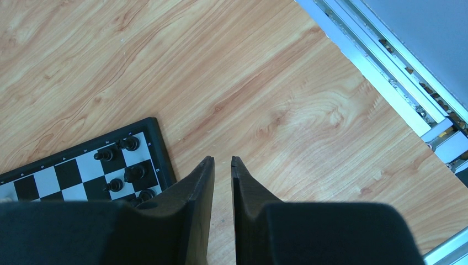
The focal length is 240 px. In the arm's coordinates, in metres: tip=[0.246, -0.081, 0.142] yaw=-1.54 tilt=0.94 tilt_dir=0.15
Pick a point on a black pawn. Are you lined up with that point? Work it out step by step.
Black pawn: at (135, 172)
Going straight down, the gripper lands at: (245, 154)
Offset right in the picture ≈ -0.119 m
Offset up in the picture ≈ -0.019 m
Picture right, in the arm's axes = (cos(yaw), sin(yaw)) = (cos(-1.54), sin(-1.54)) = (0.031, -1.000)
Picture up, in the arm's axes = (-sin(yaw), cos(yaw)) = (1.000, 0.031)
Move = offset right × picture right + offset up × picture up = -0.119 × (0.031, -1.000) + (-0.019) × (1.000, 0.031) = (-0.023, 0.118) m
Target = tip + move = (0.246, -0.081) + (-0.023, 0.118) = (0.223, 0.037) m
Distance to move = √((-0.023)² + 0.118²) = 0.120 m
Lined up (within 0.02 m)? 0.120 ≥ 0.02, so no
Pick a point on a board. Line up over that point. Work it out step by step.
Board: at (69, 176)
Going straight down, the gripper lands at: (245, 154)
Offset right in the picture ≈ -0.217 m
Offset up in the picture ≈ -0.028 m
Picture right, in the arm's axes = (cos(yaw), sin(yaw)) = (cos(-1.54), sin(-1.54)) = (0.031, -1.000)
Picture up, in the arm's axes = (-sin(yaw), cos(yaw)) = (1.000, 0.031)
Move = offset right × picture right + offset up × picture up = -0.217 × (0.031, -1.000) + (-0.028) × (1.000, 0.031) = (-0.035, 0.216) m
Target = tip + move = (0.246, -0.081) + (-0.035, 0.216) = (0.211, 0.135) m
Distance to move = √((-0.035)² + 0.216²) = 0.219 m
Lined up before moving (within 0.02 m)? 0.219 ≥ 0.02, so no
